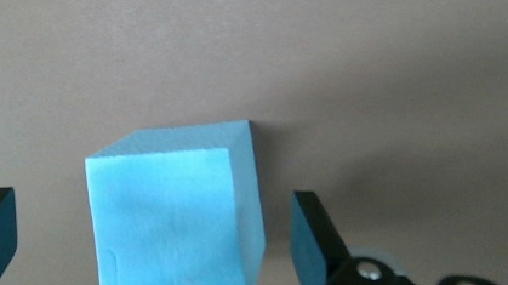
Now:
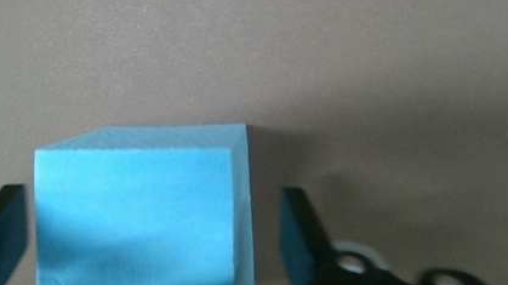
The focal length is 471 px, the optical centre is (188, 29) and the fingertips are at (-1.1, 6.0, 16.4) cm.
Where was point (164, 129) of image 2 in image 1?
[183, 129]
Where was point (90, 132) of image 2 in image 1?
[124, 137]
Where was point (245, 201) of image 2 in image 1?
[250, 185]
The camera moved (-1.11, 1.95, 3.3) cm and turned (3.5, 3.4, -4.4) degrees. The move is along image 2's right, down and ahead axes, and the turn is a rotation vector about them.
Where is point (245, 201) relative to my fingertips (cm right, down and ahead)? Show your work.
In image 1: (250, 185)
Lens distortion: small
Corrected for the turn = (250, 185) rotated by (-3.5, -3.4, 4.4) degrees = (209, 220)
Shift in x = 209 - 245 = -36 px
Pixels from centre = 209 - 188 = 21 px
Depth = (focal length * move right - pixels from centre * move ahead) / shift = (471 * (-1.11) - 21 * 3.3) / (-36) = (-522.81 - 69.3) / (-36) = -592.11 / (-36) = 16.4 cm
Right of the camera = (x - centre x) * depth / focal length = (245 - 188) * 16.4 / 471 = 2.0 cm
Down from the camera = (y - centre y) * depth / focal length = (201 - 29) * 16.4 / 471 = 6.0 cm
Offset = (right, down, depth) - fingertips = (2.0, 6.0, 16.4) - (-1.1, 6.0, 16.4) = (3.1, 0.0, 0.0) cm
Between the fingers? maybe
